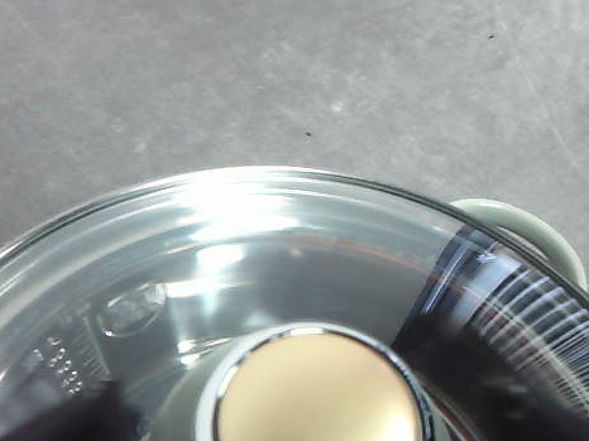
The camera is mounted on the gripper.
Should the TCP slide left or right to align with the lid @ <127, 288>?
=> Left
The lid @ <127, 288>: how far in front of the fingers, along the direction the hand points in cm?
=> About 7.1 cm
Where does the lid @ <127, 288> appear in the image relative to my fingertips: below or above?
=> Above
